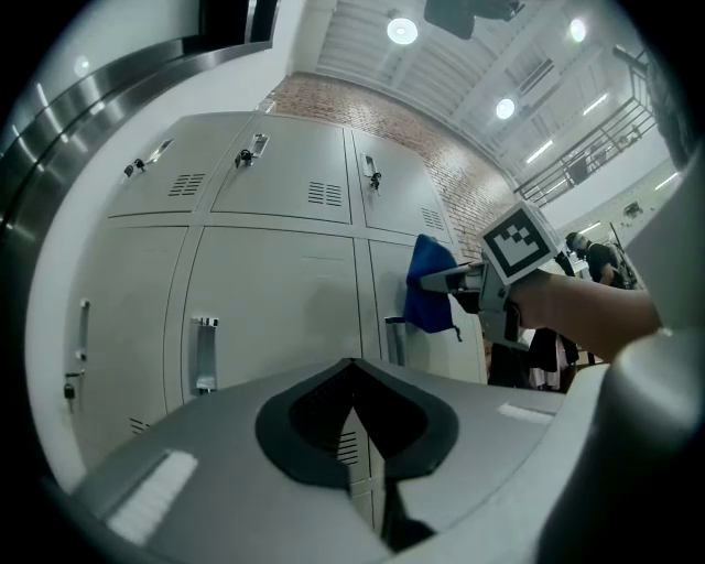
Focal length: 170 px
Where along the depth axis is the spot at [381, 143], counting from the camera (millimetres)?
I'd estimate 499 mm.
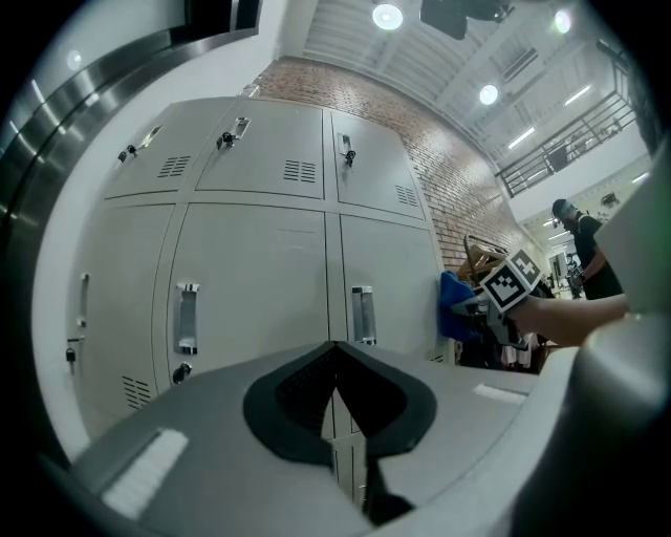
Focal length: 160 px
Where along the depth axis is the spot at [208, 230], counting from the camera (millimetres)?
I'd estimate 215 mm.
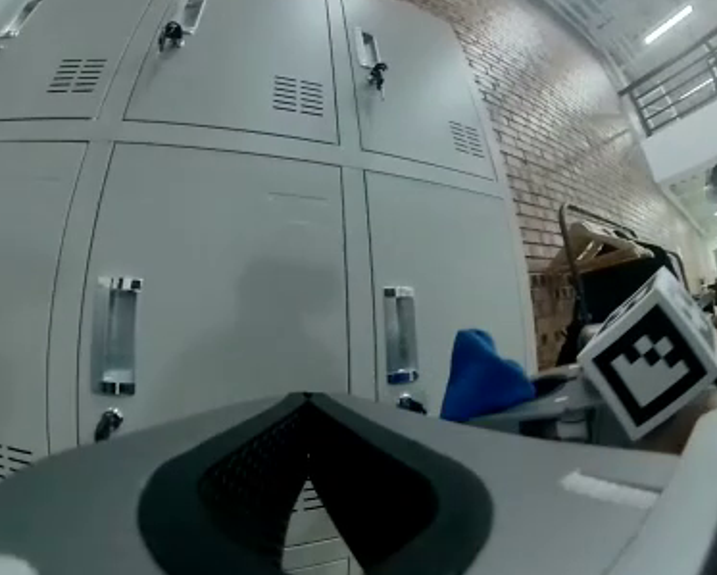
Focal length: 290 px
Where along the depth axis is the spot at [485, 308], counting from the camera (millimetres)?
I'd estimate 395 mm.
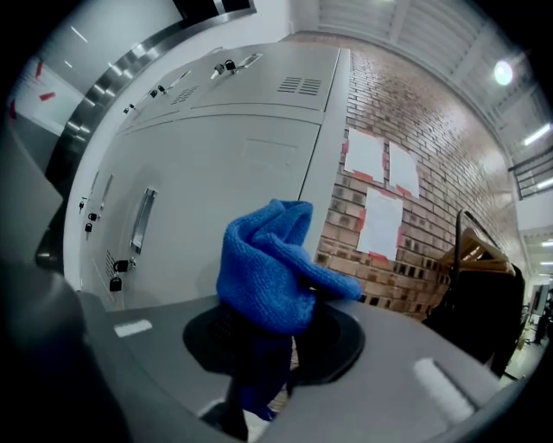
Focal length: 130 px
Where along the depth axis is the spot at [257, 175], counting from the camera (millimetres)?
I'd estimate 146 mm.
